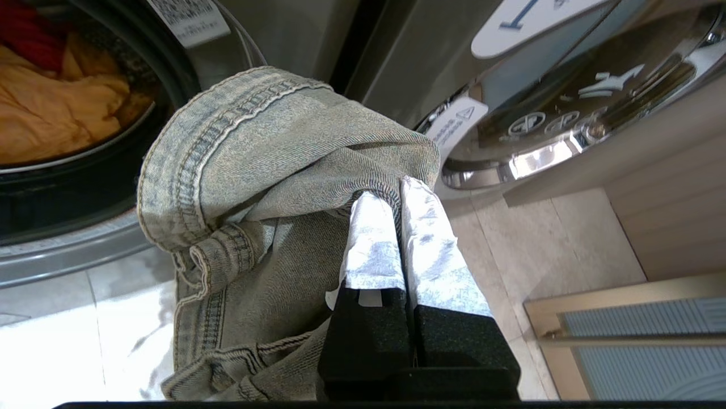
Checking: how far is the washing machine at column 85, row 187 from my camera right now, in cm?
51.1 centimeters

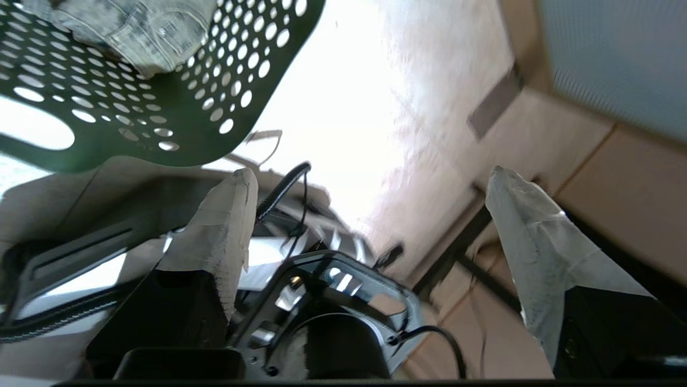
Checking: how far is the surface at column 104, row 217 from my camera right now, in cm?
61.2 centimeters

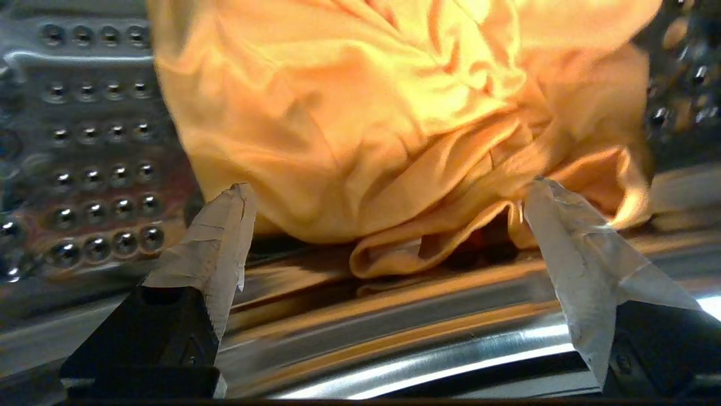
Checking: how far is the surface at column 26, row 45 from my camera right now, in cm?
15.7 centimeters

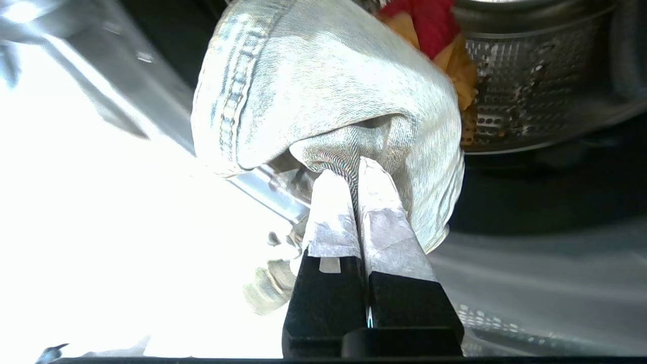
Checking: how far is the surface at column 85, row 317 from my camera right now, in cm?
62.6 centimeters

